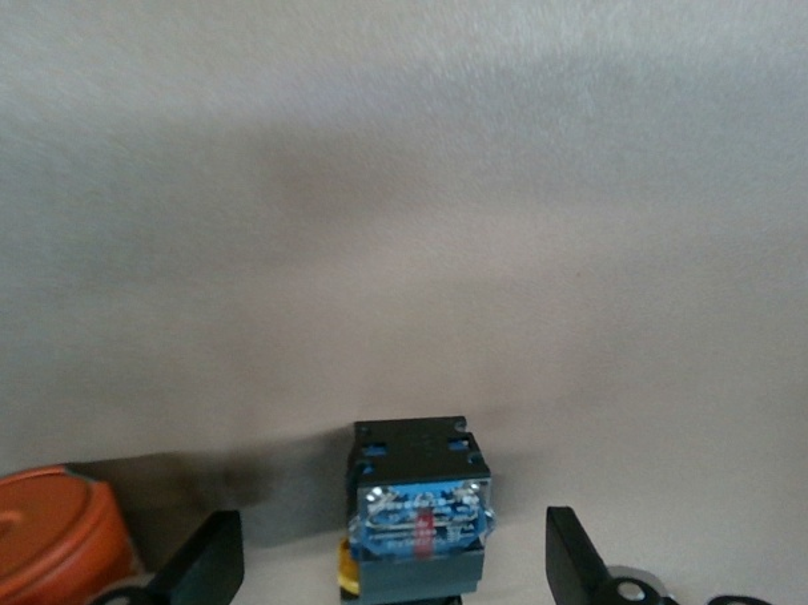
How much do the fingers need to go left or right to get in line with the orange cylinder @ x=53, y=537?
Left by 7.3 centimetres.
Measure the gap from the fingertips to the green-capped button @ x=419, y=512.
4.2 centimetres.
